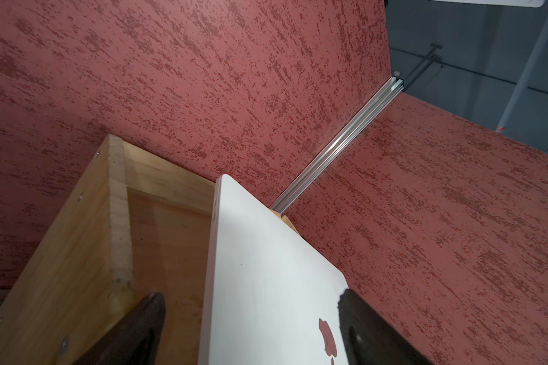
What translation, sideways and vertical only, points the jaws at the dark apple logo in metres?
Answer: right 0.072 m, down 0.123 m
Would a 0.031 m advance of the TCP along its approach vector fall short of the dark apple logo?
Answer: yep
